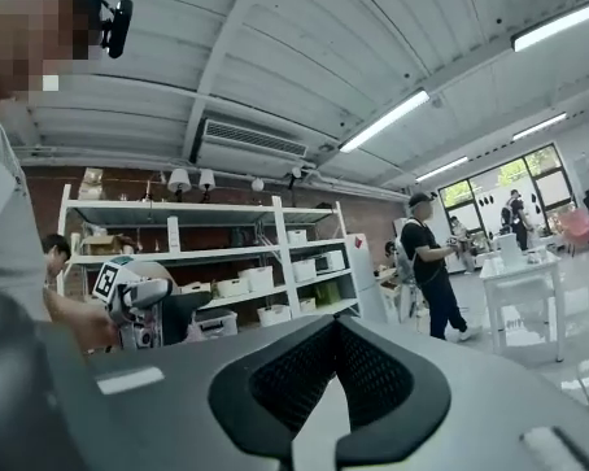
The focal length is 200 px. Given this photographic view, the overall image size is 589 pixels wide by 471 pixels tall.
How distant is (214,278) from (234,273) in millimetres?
244

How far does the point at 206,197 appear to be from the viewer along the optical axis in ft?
6.24

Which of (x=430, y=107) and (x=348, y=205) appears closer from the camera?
(x=430, y=107)

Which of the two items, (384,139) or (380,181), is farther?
(380,181)

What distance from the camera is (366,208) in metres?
4.21

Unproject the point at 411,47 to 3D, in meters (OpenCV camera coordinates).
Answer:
(1.000, -1.768, 1.126)

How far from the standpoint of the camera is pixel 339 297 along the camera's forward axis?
2703 millimetres

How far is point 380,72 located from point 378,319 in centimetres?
329.8

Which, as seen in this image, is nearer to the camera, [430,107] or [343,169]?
[430,107]

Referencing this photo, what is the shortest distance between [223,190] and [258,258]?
102.6 cm

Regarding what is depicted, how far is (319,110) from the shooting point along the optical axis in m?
2.06

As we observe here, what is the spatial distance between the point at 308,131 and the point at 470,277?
15.741 feet

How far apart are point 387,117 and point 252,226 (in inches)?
84.08

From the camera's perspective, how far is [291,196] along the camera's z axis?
314.6 cm

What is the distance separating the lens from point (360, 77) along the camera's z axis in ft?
5.13

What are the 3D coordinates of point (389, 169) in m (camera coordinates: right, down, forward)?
(2.102, -1.488, 3.867)

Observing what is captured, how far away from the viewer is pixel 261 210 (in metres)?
2.13

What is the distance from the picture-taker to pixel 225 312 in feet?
5.58

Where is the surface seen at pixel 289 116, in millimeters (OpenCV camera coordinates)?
(-102, -1412, 2117)

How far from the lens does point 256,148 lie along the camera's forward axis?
2267 mm

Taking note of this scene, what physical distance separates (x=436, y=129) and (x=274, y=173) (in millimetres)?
2780
